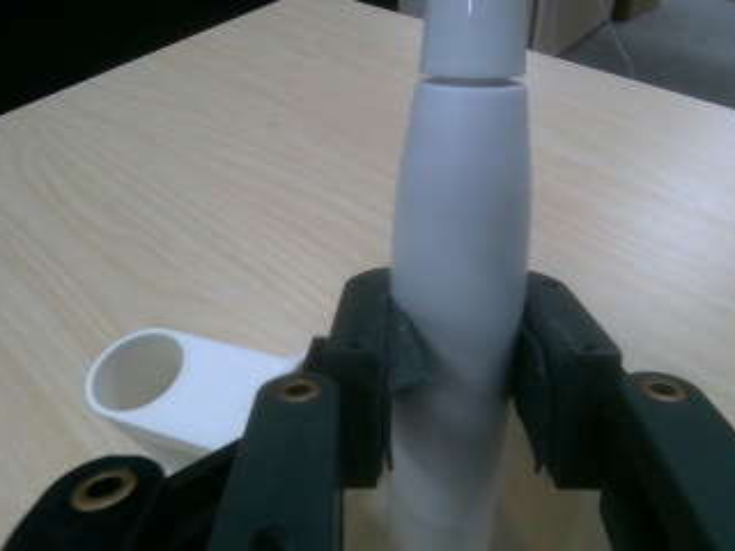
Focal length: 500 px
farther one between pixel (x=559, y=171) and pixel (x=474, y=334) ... Pixel (x=559, y=171)
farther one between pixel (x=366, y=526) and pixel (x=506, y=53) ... Pixel (x=366, y=526)
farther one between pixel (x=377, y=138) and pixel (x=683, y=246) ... Pixel (x=377, y=138)
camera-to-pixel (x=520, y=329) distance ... 9.0 centimetres
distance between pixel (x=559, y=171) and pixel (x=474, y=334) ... 24.1 centimetres
